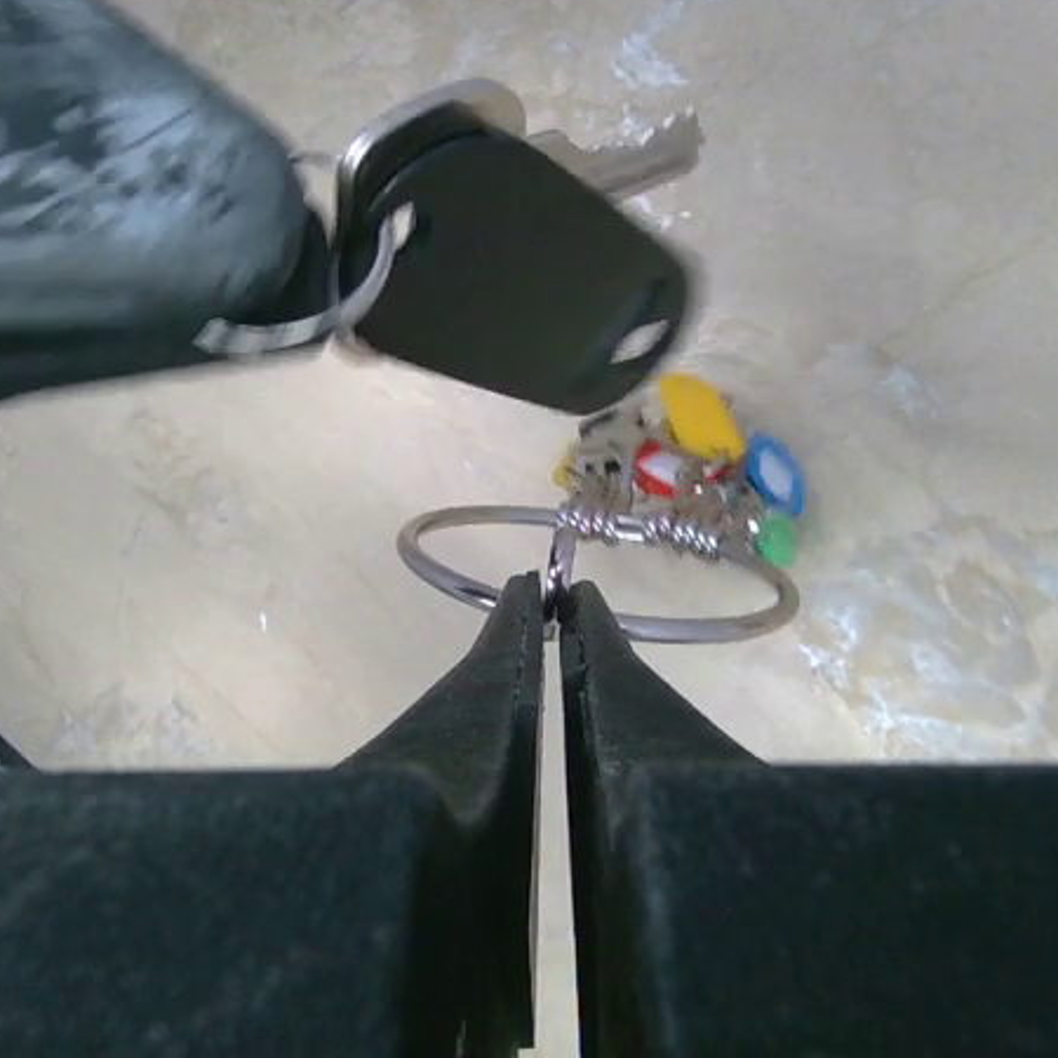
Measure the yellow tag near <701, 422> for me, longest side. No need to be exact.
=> 3 cm
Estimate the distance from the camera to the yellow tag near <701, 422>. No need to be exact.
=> 30 cm
